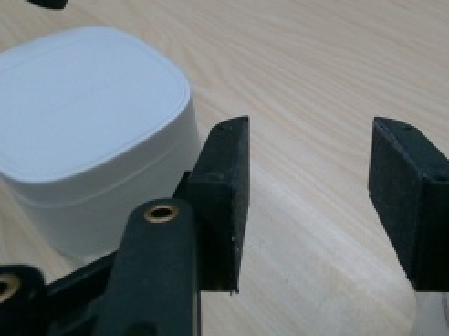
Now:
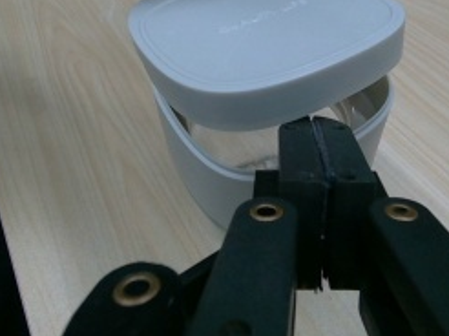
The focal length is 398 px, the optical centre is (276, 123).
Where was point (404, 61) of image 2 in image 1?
[273, 89]
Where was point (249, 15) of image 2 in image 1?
[65, 68]
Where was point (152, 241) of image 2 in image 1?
hidden
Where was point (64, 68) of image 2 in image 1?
out of view
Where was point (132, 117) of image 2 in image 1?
hidden
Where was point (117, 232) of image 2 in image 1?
out of view
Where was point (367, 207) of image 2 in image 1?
on the gripper
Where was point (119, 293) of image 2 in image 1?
on the gripper
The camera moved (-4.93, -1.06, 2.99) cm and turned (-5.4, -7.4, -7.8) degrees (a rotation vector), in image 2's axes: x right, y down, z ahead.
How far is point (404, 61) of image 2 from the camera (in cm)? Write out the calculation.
Same point in image 1: (273, 89)
Lens distortion: small
Corrected for the turn = (273, 89) rotated by (5.4, 7.4, 7.8) degrees = (332, 54)
Shift in x = 332 - 404 = -72 px
Pixels from centre = 332 - 276 = 56 px
Depth = (focal length × move right - pixels from centre × move ahead) / shift = (398 × (-4.93) - 56 × 2.99) / (-72) = (-1962.14 - 167.44) / (-72) = -2129.58 / (-72) = 29.6 cm
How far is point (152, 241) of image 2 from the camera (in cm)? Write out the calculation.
Same point in image 1: hidden, so can't triangulate
Depth by eye ≈ 20.3 cm
